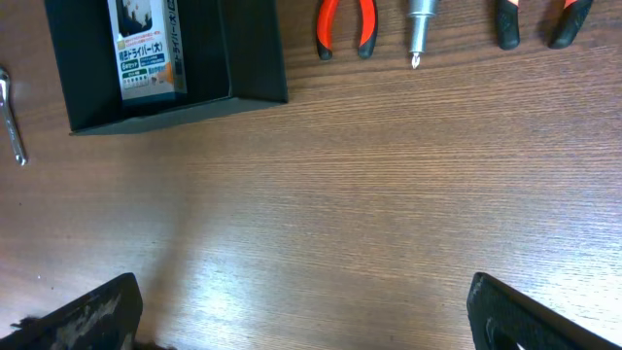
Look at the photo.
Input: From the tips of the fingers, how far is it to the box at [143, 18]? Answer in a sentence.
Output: From the end effector fingertips to the box at [143, 18] it is 339 mm.
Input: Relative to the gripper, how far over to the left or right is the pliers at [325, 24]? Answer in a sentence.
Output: The lateral shift required before the jaws line up with the pliers at [325, 24] is 13 mm right.
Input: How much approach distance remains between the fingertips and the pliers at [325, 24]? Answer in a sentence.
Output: Counting only the direction the gripper points, the pliers at [325, 24] are ahead of the jaw tips by 221 mm.
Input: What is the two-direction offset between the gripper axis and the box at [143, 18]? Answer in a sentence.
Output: To center the box at [143, 18] on the tool axis, the gripper moves 170 mm left and 83 mm up.
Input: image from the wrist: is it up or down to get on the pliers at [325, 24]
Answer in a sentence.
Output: To aim directly at the pliers at [325, 24], the end effector must shift, in its own camera frame, up.
